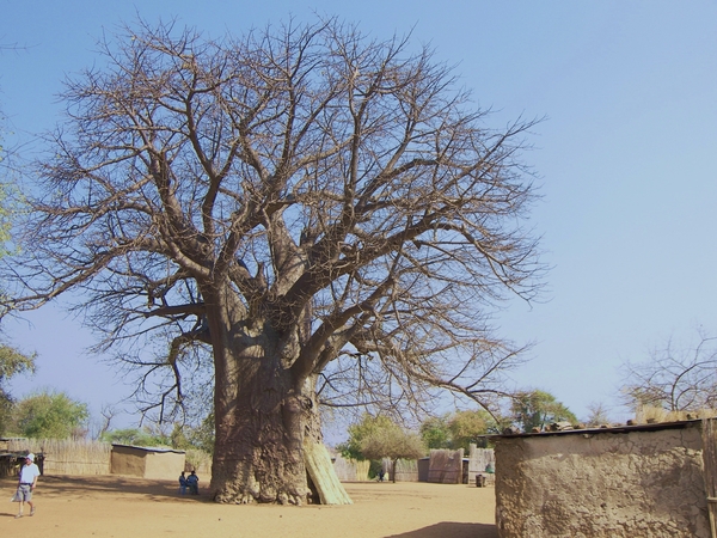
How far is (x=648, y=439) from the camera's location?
7051mm

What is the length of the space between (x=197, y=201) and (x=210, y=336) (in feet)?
9.95

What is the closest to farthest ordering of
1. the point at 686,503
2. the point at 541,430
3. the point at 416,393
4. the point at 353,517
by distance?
the point at 686,503 → the point at 541,430 → the point at 353,517 → the point at 416,393

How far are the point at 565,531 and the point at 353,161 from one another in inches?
283

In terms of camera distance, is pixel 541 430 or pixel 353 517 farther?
pixel 353 517

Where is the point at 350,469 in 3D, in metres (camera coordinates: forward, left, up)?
(36.12, 0.39, -9.98)

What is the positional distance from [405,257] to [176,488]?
1006 cm

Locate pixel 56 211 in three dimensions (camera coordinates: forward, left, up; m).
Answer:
(12.35, 5.14, 0.99)

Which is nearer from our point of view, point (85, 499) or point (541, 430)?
point (541, 430)

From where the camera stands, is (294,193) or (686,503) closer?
(686,503)

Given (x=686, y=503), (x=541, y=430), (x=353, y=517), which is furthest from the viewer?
(x=353, y=517)

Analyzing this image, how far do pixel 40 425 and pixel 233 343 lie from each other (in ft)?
113

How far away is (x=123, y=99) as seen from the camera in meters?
12.4

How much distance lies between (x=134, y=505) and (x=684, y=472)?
9257 mm

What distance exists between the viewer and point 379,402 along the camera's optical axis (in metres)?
15.2

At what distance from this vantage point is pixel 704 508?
6555 mm

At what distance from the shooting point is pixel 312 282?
44.8ft

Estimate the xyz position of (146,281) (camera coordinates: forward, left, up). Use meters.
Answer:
(14.05, 4.11, -0.24)

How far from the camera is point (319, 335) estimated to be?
13.3 m

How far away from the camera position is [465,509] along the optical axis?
14.5 metres

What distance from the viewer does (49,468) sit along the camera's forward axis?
2544cm

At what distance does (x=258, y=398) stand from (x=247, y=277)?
261 centimetres

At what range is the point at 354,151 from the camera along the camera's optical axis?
12.5 m
